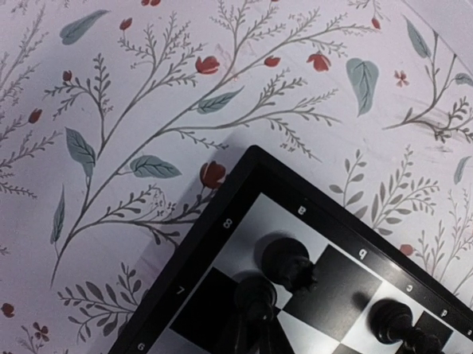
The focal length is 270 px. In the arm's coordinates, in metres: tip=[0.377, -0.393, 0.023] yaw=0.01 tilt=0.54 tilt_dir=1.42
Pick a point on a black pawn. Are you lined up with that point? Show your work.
Black pawn: at (282, 258)
Going straight down, the gripper lands at: (253, 324)
Offset right in the picture ≈ 0.010 m
Offset up in the picture ≈ 0.027 m
Picture right, in the arm's axes = (cos(yaw), sin(yaw)) = (cos(0.01), sin(0.01)) = (1.000, 0.010)
Picture up, in the arm's axes = (-sin(yaw), cos(yaw)) = (-0.010, 1.000)
Move = offset right · picture right + offset up · picture up = 0.010 · (1.000, 0.010) + 0.027 · (-0.010, 1.000) = (0.010, 0.027) m
Goal = tip + move = (0.377, -0.393) + (0.010, 0.027) = (0.387, -0.366) m
Distance to move = √(0.010² + 0.027²) = 0.029 m
Lined up (within 0.02 m)? 0.029 ≥ 0.02, so no
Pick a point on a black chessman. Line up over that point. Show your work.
Black chessman: at (390, 317)
Going straight down, the gripper lands at: (253, 324)
Offset right in the picture ≈ 0.058 m
Offset up in the picture ≈ -0.003 m
Picture right, in the arm's axes = (cos(yaw), sin(yaw)) = (cos(0.01), sin(0.01)) = (1.000, 0.010)
Picture up, in the arm's axes = (-sin(yaw), cos(yaw)) = (-0.010, 1.000)
Move = offset right · picture right + offset up · picture up = 0.058 · (1.000, 0.010) + (-0.003) · (-0.010, 1.000) = (0.058, -0.002) m
Goal = tip + move = (0.377, -0.393) + (0.058, -0.002) = (0.435, -0.395) m
Distance to move = √(0.058² + (-0.002)²) = 0.058 m
Lined up before the move (within 0.02 m)? 0.058 ≥ 0.02, so no
